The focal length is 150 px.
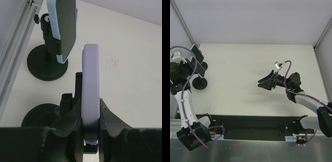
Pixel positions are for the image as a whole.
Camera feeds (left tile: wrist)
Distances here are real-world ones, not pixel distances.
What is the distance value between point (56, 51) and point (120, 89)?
26.2cm

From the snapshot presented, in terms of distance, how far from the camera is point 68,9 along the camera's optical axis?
24.1cm

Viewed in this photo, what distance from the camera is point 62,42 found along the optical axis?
10.21 inches

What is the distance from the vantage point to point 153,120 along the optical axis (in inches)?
17.08

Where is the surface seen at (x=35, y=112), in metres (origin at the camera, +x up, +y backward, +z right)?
(-0.069, -0.333, -0.098)

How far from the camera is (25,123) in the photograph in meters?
0.32

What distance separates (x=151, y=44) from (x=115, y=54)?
169 millimetres

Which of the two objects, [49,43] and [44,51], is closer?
[49,43]

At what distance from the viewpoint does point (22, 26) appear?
1.668ft

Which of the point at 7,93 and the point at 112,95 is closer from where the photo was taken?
the point at 7,93

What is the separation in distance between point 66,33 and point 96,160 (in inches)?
11.98

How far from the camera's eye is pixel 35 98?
39.9cm

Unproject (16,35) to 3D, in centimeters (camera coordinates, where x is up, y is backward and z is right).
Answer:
(14.5, -49.3, -20.3)

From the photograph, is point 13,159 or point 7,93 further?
point 7,93

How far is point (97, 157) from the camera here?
1.209 feet

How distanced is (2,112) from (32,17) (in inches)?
12.80

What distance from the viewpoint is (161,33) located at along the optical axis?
1.914ft

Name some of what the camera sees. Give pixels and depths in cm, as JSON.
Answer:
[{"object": "light blue-cased phone", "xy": [63, 20], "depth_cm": 23.4}, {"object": "aluminium rail", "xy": [4, 77], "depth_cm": 42.5}, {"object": "lavender-cased phone", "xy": [91, 77], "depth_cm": 11.3}]
